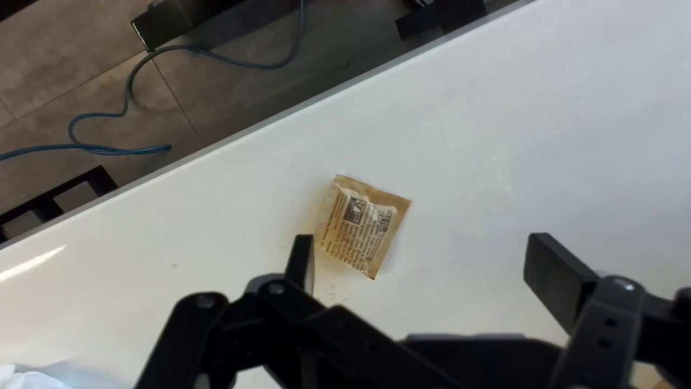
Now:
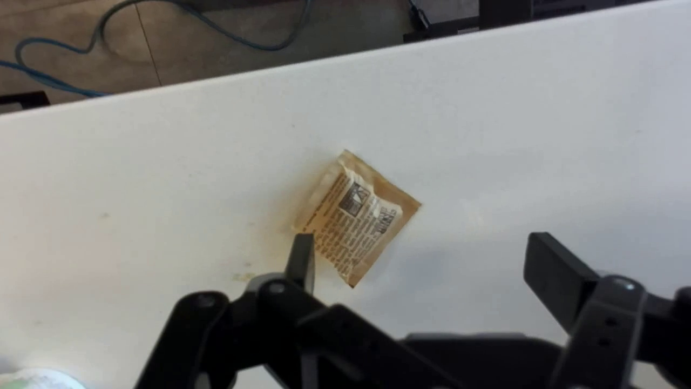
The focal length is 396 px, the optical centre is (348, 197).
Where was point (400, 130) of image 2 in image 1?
[376, 147]
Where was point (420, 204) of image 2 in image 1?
[409, 201]
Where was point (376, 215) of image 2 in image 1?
[375, 218]
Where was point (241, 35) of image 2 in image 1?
[249, 60]
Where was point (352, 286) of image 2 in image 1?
[372, 278]
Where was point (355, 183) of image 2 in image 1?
[352, 198]
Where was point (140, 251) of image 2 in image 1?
[205, 286]
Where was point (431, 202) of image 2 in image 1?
[419, 198]
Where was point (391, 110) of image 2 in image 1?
[364, 134]
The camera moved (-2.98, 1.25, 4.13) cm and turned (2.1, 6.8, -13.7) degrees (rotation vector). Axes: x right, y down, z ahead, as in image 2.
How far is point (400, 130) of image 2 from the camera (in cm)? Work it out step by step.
In image 1: (376, 147)
Lens distortion: small
With the camera's turn undone = (376, 147) rotated by (-2.1, -6.8, 13.7) degrees = (339, 164)
Shift in x = 339 - 400 = -61 px
Pixels from centre = 339 - 348 = -9 px
Depth = (focal length * move right - pixels from centre * move ahead) / shift = (396 * (-2.98) - (-9) * 4.13) / (-61) = (-1180.08 - (-37.17)) / (-61) = -1142.91 / (-61) = 18.7 cm
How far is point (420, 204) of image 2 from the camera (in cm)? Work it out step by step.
In image 1: (409, 201)
Lens distortion: small
With the camera's turn undone = (409, 201) rotated by (-2.1, -6.8, 13.7) degrees = (358, 224)
Shift in x = 358 - 420 = -62 px
Pixels from centre = 358 - 348 = 10 px
Depth = (focal length * move right - pixels from centre * move ahead) / shift = (396 * (-2.98) - 10 * 4.13) / (-62) = (-1180.08 - 41.3) / (-62) = -1221.38 / (-62) = 19.7 cm
